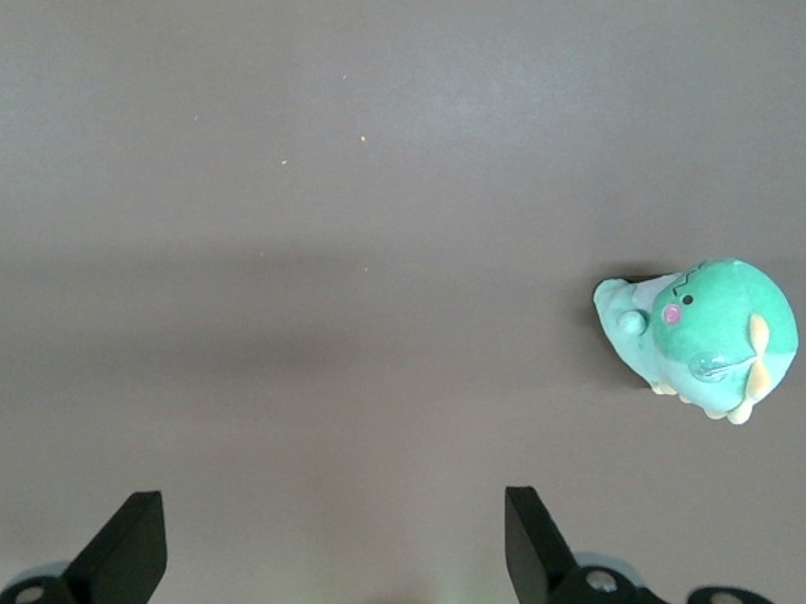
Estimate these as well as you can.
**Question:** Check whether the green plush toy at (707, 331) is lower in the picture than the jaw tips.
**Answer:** no

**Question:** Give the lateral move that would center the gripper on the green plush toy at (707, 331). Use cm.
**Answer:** right by 27.2 cm

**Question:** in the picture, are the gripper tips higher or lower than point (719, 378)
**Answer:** lower

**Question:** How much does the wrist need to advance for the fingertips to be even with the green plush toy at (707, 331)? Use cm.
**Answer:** around 28.1 cm

